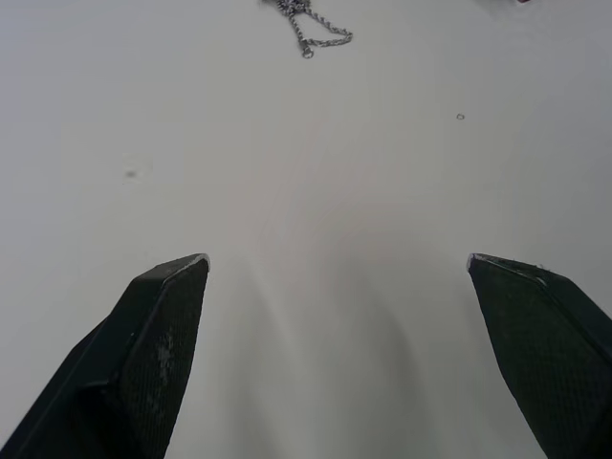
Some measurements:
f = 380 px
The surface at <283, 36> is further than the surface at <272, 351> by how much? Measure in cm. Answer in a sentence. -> That's about 7.1 cm.
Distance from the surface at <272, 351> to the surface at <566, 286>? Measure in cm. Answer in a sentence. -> They're about 9.6 cm apart.
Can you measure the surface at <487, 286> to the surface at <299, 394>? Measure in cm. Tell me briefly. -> Somewhere around 7.4 cm.
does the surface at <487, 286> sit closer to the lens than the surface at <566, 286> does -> no
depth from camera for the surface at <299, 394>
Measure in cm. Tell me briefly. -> Maybe 13.0 cm.
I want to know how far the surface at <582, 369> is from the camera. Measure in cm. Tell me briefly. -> Roughly 6.1 cm.
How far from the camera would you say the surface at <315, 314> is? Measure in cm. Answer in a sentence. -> That's 14.1 cm.
